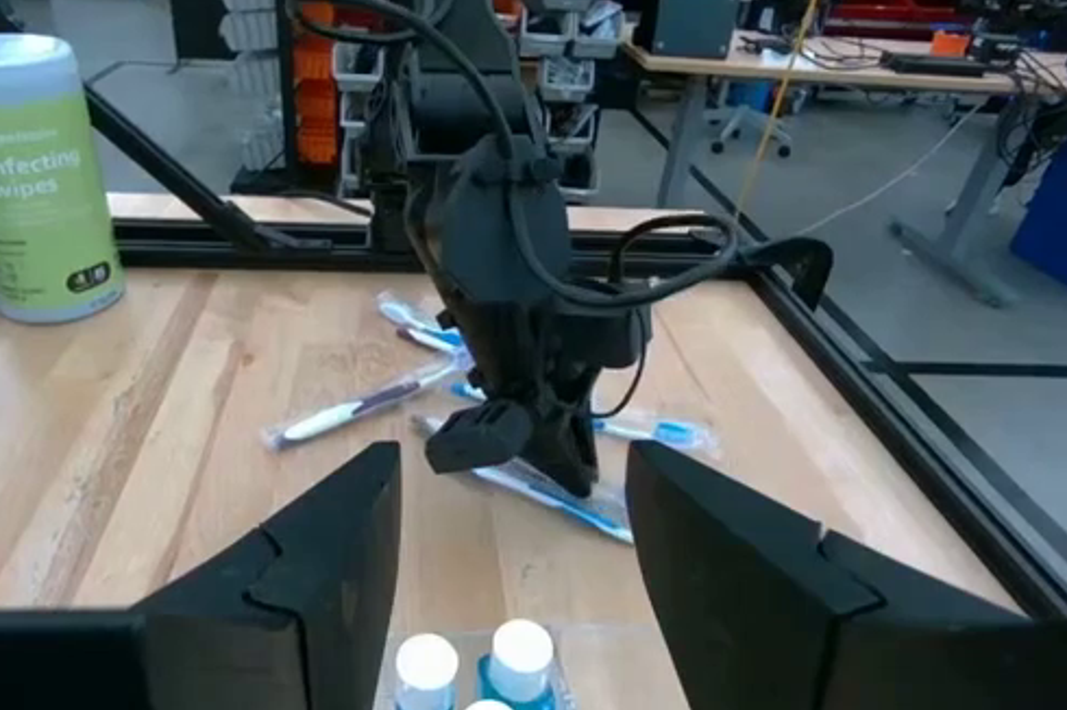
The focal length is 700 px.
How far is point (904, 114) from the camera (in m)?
4.405
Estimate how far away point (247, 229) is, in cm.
67.3
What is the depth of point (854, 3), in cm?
364.0
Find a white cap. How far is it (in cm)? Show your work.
Pixel: (425, 660)
Opposite edges: (397, 676), (456, 676)
Apparent span = 456 - 397 = 59 px
Actual span ~ 2.1 cm
Depth = focal length * actual span / apparent span = 700 * 2.1 / 59 = 24.9 cm
